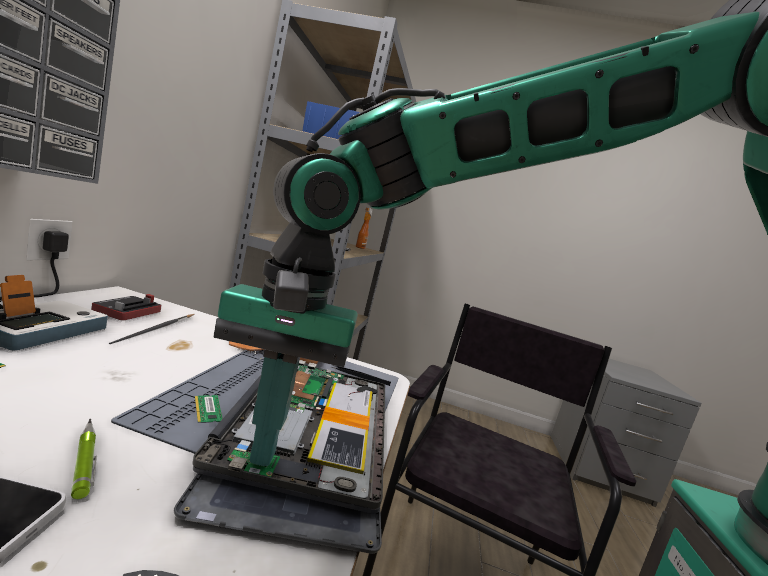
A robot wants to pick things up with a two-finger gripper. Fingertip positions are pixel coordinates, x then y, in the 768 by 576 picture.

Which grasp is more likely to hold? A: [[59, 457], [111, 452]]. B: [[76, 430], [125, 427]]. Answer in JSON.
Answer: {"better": "A", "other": "off_balance"}

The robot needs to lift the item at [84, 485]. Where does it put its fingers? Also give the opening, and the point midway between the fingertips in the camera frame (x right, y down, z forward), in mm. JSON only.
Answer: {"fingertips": [[62, 460], [107, 454]], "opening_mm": 36, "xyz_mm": [-302, 171, 382]}

